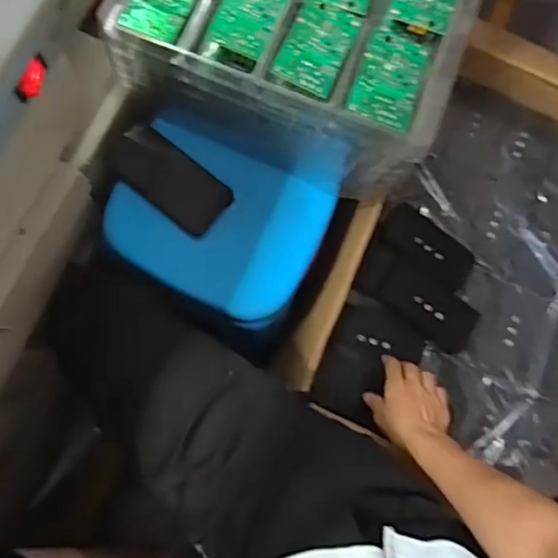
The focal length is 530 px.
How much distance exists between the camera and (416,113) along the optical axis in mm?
527

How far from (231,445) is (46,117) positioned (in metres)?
0.38

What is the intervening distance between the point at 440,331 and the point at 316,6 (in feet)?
1.60

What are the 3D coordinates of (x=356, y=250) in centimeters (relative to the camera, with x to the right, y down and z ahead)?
(10.2, -4.4, 75.9)

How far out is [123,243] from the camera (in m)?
0.65

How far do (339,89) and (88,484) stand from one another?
2.983 feet

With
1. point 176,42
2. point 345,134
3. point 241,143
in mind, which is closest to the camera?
point 176,42

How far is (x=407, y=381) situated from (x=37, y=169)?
50.7 centimetres

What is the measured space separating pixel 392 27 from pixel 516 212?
0.41 m

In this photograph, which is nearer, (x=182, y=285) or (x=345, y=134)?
(x=345, y=134)

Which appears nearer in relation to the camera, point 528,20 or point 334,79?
point 334,79

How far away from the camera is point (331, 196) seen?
68.4cm

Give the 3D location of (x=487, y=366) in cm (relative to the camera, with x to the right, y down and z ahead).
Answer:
(29.1, 11.6, 85.6)

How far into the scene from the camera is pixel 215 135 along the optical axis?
26.37 inches

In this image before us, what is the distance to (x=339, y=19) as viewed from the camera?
52.8 centimetres

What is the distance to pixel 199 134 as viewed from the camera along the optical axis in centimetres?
67.1

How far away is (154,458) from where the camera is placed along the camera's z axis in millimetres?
560

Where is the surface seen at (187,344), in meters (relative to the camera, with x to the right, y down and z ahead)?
(-0.103, 0.069, 0.591)

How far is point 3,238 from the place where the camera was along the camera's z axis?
52.0 centimetres

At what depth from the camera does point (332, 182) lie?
676 mm

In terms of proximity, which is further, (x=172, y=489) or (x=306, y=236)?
(x=306, y=236)

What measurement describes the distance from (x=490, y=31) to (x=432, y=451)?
683mm

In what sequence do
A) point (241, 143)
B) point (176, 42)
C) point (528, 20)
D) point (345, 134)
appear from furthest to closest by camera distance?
point (528, 20) > point (241, 143) > point (345, 134) > point (176, 42)
